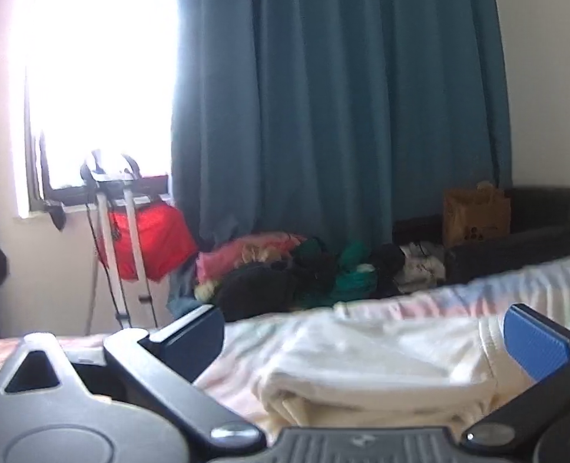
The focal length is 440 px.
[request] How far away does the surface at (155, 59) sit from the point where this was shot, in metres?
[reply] 1.959 metres
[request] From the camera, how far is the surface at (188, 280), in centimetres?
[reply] 163.5 centimetres
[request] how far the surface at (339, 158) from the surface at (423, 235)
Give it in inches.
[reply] 19.4 inches
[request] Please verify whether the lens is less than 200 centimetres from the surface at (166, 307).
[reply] yep
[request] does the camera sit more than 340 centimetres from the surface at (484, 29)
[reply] nope
